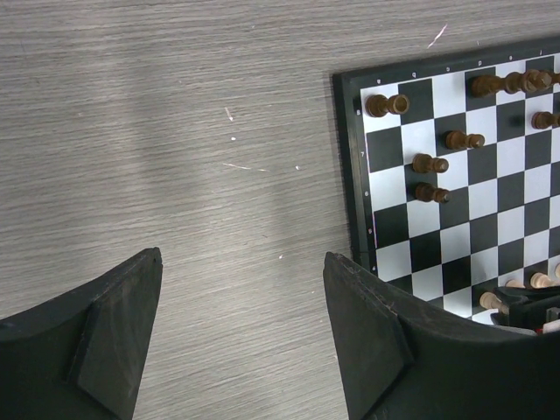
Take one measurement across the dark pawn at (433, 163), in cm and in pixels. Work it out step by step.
Actual span ≈ 2.7 cm
Opposite edges: (412, 163), (448, 163)
Apparent span = 448 - 412 = 36 px
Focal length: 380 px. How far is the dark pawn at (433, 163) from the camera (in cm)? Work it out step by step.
Distance from the camera = focal length * actual span / apparent span = 380 * 2.7 / 36 = 28.5 cm
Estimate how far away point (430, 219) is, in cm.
32.3
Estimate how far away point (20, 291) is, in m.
0.26
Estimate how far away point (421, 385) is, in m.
0.07
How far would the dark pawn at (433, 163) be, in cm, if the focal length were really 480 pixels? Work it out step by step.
Distance from the camera = focal length * actual span / apparent span = 480 * 2.7 / 36 = 36.0 cm
